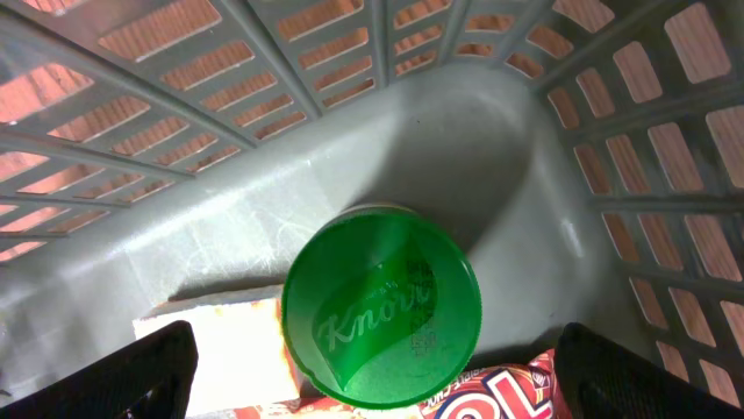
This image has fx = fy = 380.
Position of the red snack packet w.r.t. the fingertips, camera axes x right, y down, z forward, in m. 0.069, 0.058, 0.095
